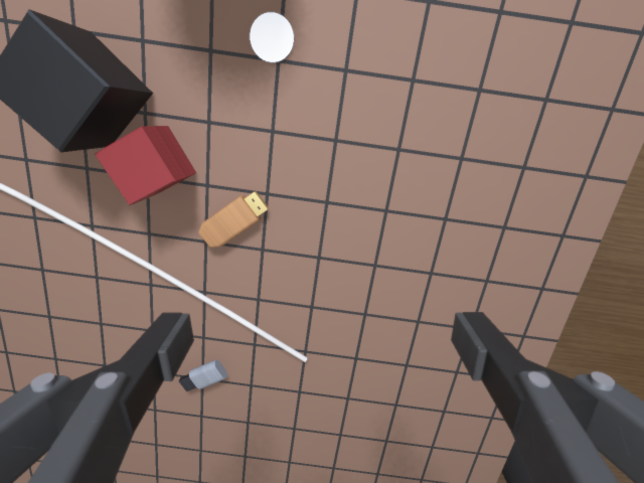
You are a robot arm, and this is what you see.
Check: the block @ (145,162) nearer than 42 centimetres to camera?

Yep.

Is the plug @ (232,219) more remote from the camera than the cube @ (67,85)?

Yep.

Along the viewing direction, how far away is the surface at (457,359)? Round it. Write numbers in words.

Twenty-seven centimetres.

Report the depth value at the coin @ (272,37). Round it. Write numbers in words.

Twenty centimetres.

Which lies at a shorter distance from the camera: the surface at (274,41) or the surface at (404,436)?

The surface at (274,41).

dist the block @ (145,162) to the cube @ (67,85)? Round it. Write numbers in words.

Five centimetres.

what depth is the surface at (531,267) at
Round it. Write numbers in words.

Twenty-four centimetres.

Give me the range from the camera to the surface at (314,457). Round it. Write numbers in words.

Thirty-one centimetres.

